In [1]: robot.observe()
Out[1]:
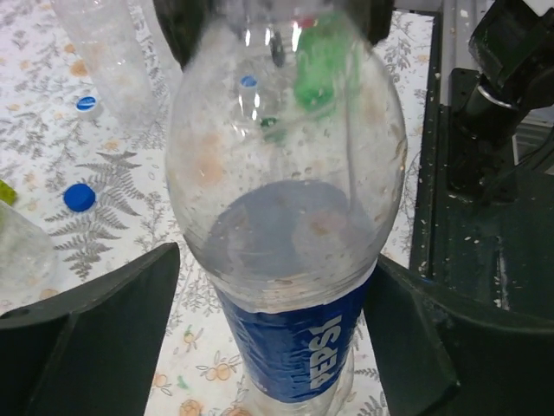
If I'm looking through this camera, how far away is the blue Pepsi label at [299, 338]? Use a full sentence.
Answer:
The camera's distance to the blue Pepsi label at [299, 338] comes out to 10.1 cm.
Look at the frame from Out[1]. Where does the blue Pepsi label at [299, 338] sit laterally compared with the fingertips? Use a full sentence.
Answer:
Lining my fingers up with the blue Pepsi label at [299, 338] takes a sideways move of 1.0 cm to the right.
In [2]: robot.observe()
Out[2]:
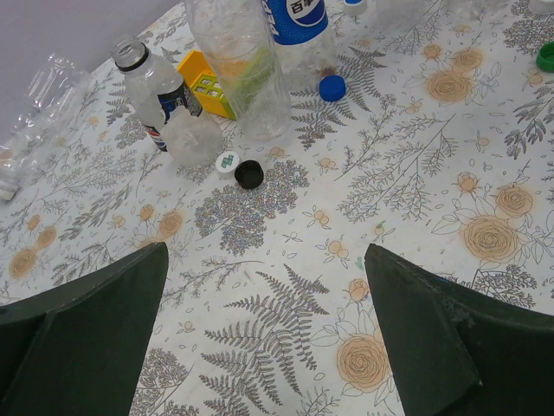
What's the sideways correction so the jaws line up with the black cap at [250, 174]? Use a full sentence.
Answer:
Taken left-right from the claw, the black cap at [250, 174] is located 2.1 cm to the left.
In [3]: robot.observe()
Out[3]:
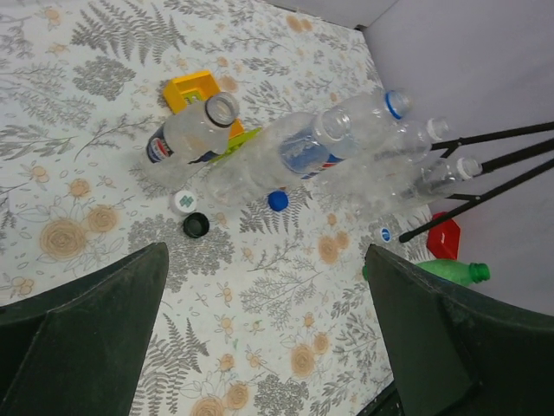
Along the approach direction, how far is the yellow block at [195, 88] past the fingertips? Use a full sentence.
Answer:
For the fingertips to be even with the yellow block at [195, 88], the arm must advance 34.8 cm.
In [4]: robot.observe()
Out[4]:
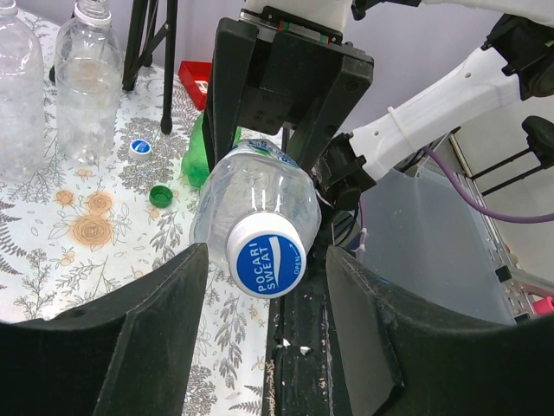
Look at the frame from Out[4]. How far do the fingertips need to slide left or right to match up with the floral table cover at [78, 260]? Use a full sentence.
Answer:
The arm's lateral step to align the jaws with the floral table cover at [78, 260] is 21.2 cm to the left.
